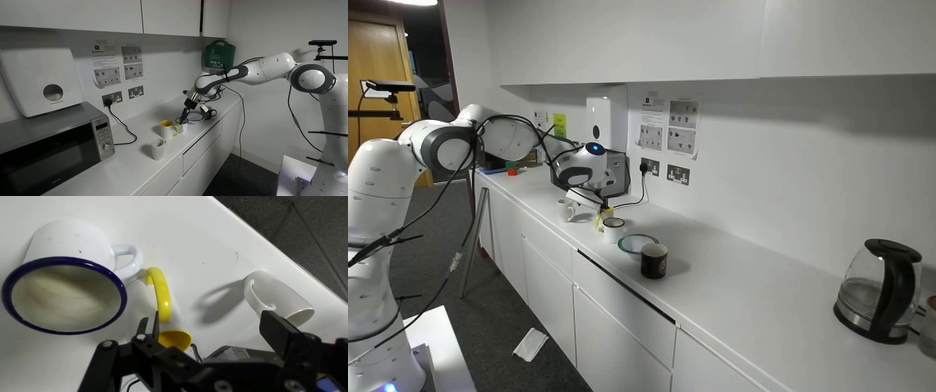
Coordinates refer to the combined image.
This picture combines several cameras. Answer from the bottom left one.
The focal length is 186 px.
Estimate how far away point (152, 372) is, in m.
0.097
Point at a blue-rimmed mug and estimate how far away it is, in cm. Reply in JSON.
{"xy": [65, 275], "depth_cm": 21.4}
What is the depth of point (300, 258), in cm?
183.9
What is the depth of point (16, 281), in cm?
12.9
